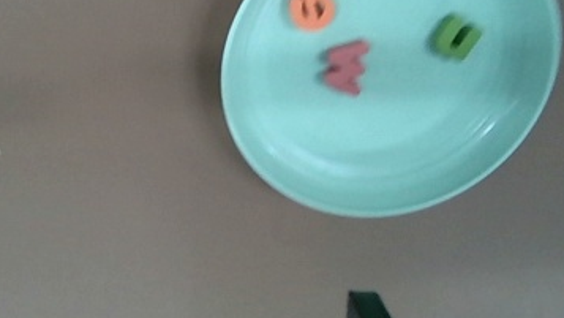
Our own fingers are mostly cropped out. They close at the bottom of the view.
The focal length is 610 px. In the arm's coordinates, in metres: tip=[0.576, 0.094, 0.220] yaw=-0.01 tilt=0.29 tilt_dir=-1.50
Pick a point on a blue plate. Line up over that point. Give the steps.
Blue plate: at (432, 122)
Going straight down, the gripper lands at: (182, 34)
Offset right in the image ≈ 0.162 m
Offset up in the image ≈ -0.061 m
Image right, in the arm's axes = (cos(yaw), sin(yaw)) = (cos(-0.01), sin(-0.01)) = (1.000, -0.010)
Image up, in the arm's axes = (-sin(yaw), cos(yaw)) = (0.010, 1.000)
Move = offset right · image right + offset up · image up = 0.162 · (1.000, -0.010) + (-0.061) · (0.010, 1.000) = (0.161, -0.063) m
Goal = tip + move = (0.576, 0.094) + (0.161, -0.063) = (0.737, 0.031) m
Distance to move = √(0.161² + (-0.063)²) = 0.173 m
Lined up to begin with (within 0.02 m)? 0.173 ≥ 0.02, so no
